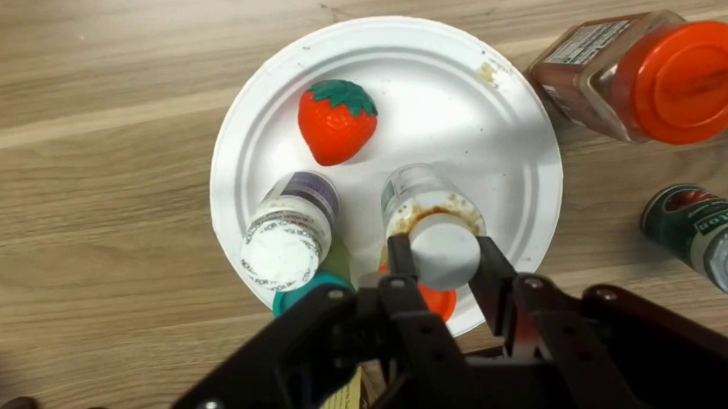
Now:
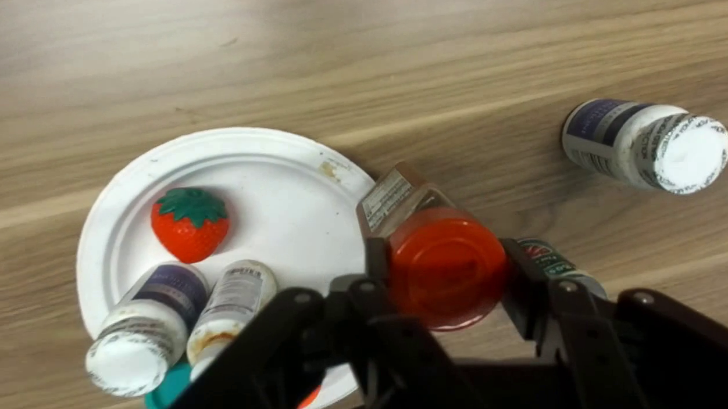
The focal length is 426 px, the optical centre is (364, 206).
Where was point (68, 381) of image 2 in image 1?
[179, 289]
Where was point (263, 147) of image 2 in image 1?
[421, 41]
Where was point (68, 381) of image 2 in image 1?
[180, 288]
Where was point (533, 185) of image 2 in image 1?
hidden
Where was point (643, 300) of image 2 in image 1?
on the gripper
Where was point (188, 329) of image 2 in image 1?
[332, 232]
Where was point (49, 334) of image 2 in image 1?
[169, 240]
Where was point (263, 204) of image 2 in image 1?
[403, 114]
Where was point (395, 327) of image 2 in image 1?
on the gripper
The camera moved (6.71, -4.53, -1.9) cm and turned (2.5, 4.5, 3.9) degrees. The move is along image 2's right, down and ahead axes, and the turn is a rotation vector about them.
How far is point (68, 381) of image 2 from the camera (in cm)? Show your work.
Match in image 1: (179, 289)
Lens distortion: small
Corrected for the turn = (179, 289) rotated by (-2.5, -4.5, -3.9) degrees = (143, 326)
Disparity in x = 143 - 68 = 75 px
Pixels from centre = 143 - 364 = -221 px
Depth = (focal length · move right - pixels from centre · move ahead) / disparity = (426 · 6.71 - (-221) · (-1.9)) / 75 = (2858.46 - 419.9) / 75 = 2438.56 / 75 = 32.5 cm
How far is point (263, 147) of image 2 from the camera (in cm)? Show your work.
Match in image 1: (421, 41)
Lens distortion: small
Corrected for the turn = (421, 41) rotated by (-2.5, -4.5, -3.9) degrees = (376, 61)
Disparity in x = 376 - 263 = 113 px
Pixels from centre = 376 - 364 = 12 px
Depth = (focal length · move right - pixels from centre · move ahead) / disparity = (426 · 6.71 - 12 · (-1.9)) / 113 = (2858.46 - (-22.8)) / 113 = 2881.26 / 113 = 25.5 cm
